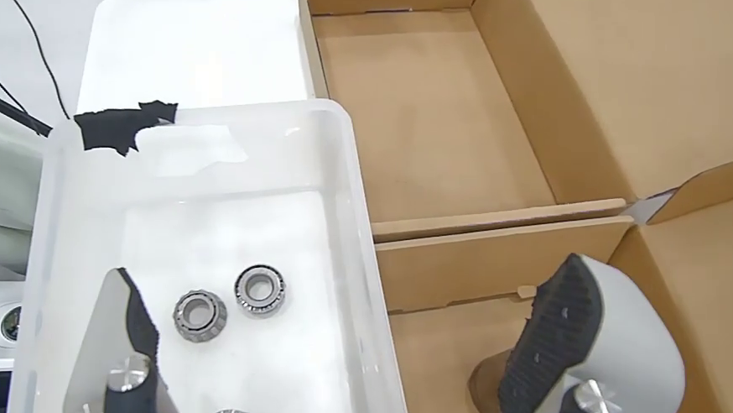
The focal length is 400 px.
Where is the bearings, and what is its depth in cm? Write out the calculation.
Location: (198, 317)
Endpoints: (178, 331), (222, 300)
Apparent size = sqrt((222 - 178)^2 + (331 - 300)^2) = 54 px
True size: about 3.7 cm
Distance from the camera = focal length * true size / apparent size = 400 * 3.7 / 54 = 27.4 cm
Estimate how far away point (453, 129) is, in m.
0.388
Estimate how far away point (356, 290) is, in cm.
25.8
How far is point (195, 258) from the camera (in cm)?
32.5
